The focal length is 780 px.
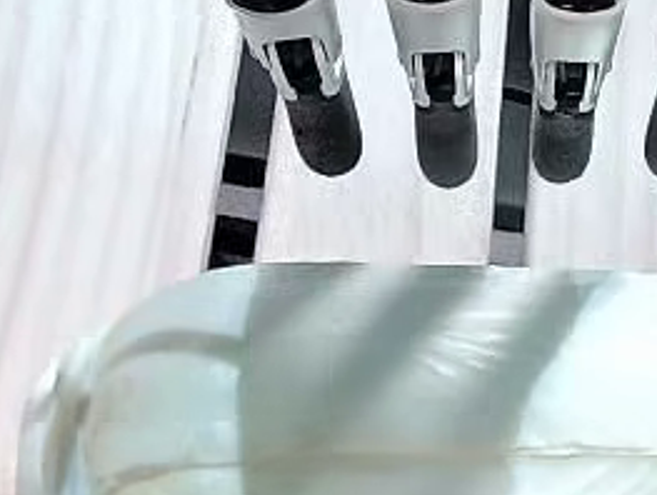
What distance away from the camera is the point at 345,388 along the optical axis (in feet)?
0.369

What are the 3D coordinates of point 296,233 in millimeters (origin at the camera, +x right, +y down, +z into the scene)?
(-8, -3, 206)

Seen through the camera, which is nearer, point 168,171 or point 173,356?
point 173,356

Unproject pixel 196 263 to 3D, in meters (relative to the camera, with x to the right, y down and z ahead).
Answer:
(-0.031, 0.005, 0.201)

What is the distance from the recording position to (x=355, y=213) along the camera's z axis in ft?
0.678

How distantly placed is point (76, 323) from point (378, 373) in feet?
0.331

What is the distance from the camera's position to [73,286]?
0.195 meters

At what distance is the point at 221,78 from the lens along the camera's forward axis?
215mm

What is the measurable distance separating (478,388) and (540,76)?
0.238 feet

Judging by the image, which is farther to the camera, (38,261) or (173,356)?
(38,261)

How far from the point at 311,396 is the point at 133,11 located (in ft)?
0.439

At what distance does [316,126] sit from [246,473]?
0.266 feet

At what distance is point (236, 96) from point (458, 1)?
0.082 meters

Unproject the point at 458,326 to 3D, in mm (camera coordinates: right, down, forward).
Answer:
(20, 12, 121)

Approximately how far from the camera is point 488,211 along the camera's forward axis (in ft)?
0.696

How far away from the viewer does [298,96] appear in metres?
0.160

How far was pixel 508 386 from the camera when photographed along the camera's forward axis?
0.114 metres

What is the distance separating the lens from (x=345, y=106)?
167 millimetres

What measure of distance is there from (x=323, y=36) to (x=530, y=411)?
7.8 cm

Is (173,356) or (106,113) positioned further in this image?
(106,113)

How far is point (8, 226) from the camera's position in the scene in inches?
7.76
